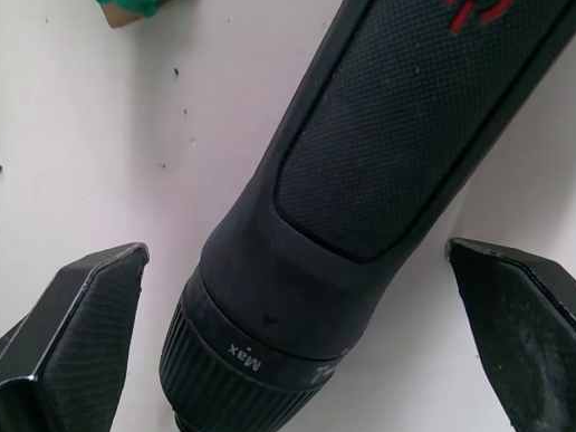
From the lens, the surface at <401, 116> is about 0.067 m away.
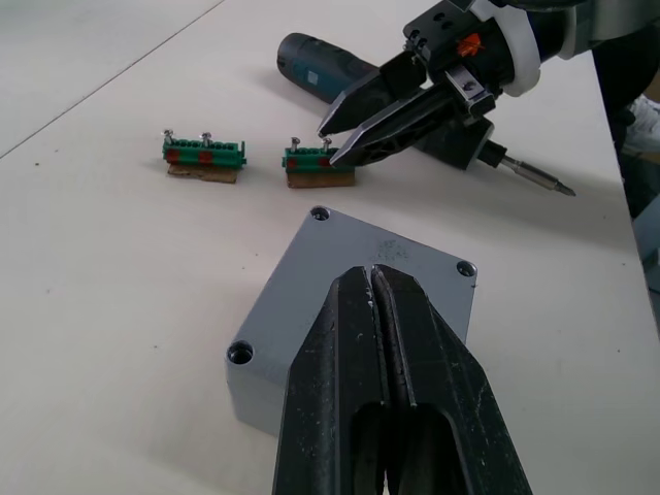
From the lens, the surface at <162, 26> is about 0.357 m away.
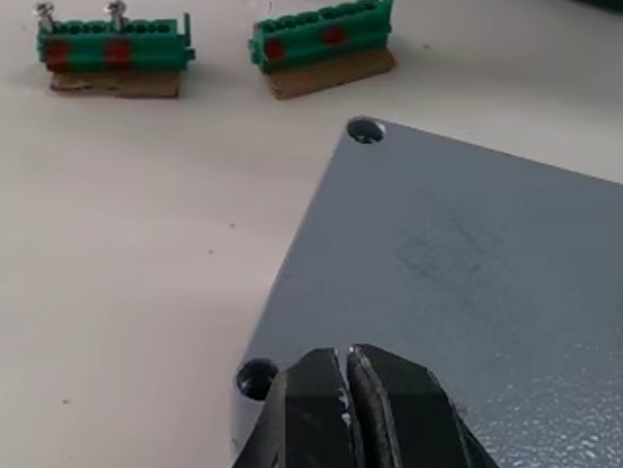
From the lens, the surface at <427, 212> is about 0.148 m away.
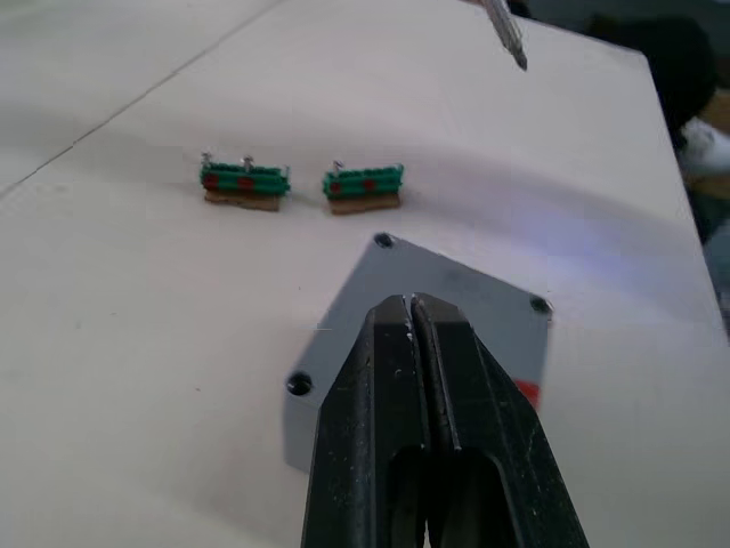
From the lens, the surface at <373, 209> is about 0.268 m away.
